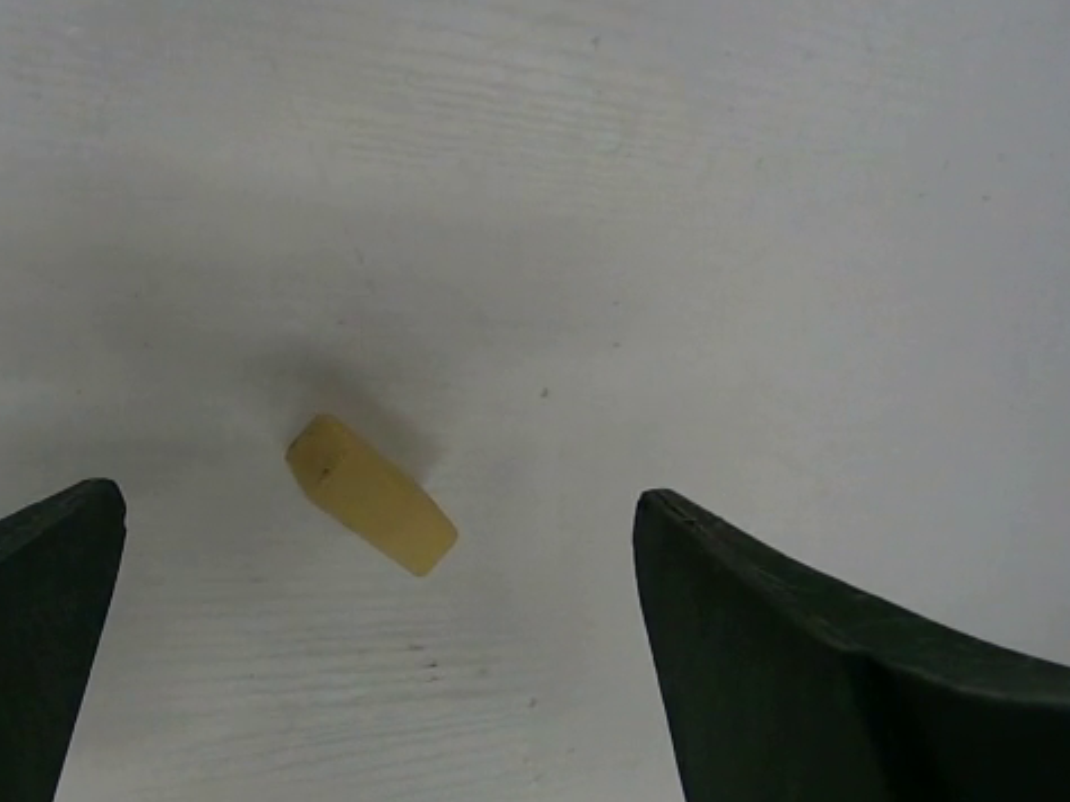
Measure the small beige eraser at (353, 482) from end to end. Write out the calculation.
True size ≈ 3.8 cm
Opposite edges: (295, 436), (445, 556)
Size in pixels = √((445 - 295)² + (556 - 436)²) = 192 px
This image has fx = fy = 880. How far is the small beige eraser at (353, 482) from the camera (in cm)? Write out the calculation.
Depth = focal length × true size / size in pixels = 880 × 3.8 / 192 = 17.4 cm
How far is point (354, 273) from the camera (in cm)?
17.1
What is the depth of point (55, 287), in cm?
15.2
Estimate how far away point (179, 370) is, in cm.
16.6
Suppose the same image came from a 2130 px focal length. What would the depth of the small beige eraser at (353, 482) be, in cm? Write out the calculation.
Depth = focal length × true size / size in pixels = 2130 × 3.8 / 192 = 42.2 cm
